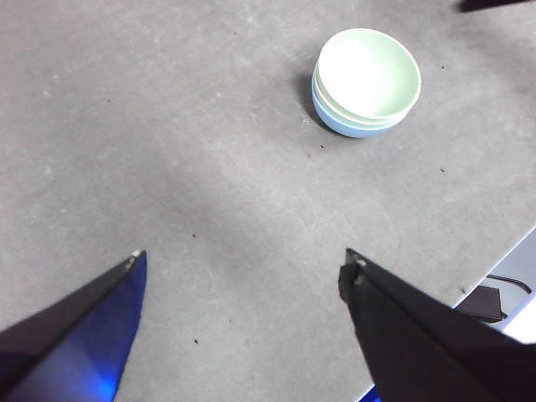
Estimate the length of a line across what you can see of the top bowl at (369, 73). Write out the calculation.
Real span: about 14.1 cm
Edges: (320, 53), (417, 94)
Span in the image = sqrt((417 - 320)^2 + (94 - 53)^2) = 105 px
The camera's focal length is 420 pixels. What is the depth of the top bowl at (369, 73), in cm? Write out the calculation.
Distance from the camera = focal length * real span / span in the image = 420 * 14.1 / 105 = 56.4 cm
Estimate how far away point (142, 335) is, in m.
0.471
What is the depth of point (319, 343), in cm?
47.6
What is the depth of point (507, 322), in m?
0.522
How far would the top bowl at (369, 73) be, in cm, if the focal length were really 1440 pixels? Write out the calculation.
Distance from the camera = focal length * real span / span in the image = 1440 * 14.1 / 105 = 193.4 cm
